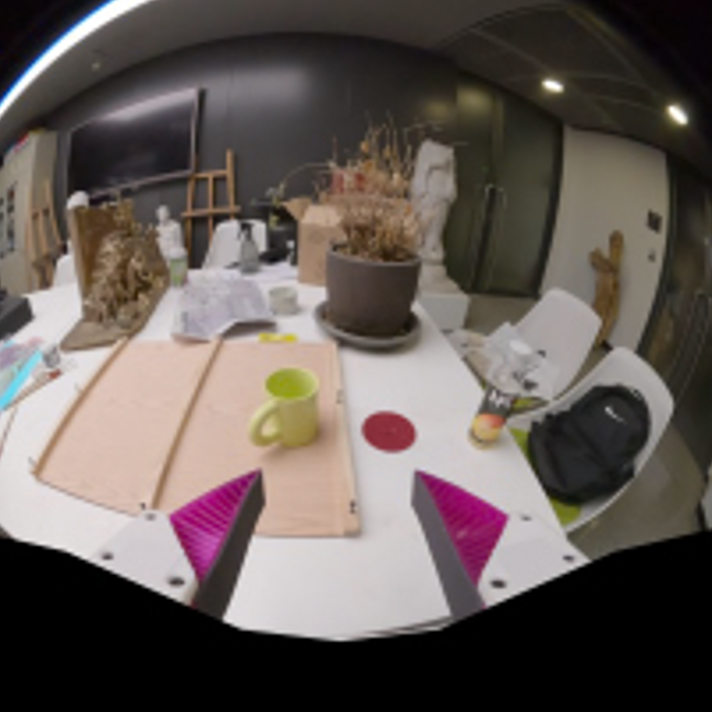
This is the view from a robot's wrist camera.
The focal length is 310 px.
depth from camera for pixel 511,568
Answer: 0.06 metres.
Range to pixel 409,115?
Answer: I'd say 2.07 metres.
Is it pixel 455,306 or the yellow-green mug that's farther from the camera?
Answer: Pixel 455,306 is farther.
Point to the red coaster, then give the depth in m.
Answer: 391,430, 0.50 metres
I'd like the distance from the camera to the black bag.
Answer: I'd say 0.66 metres.
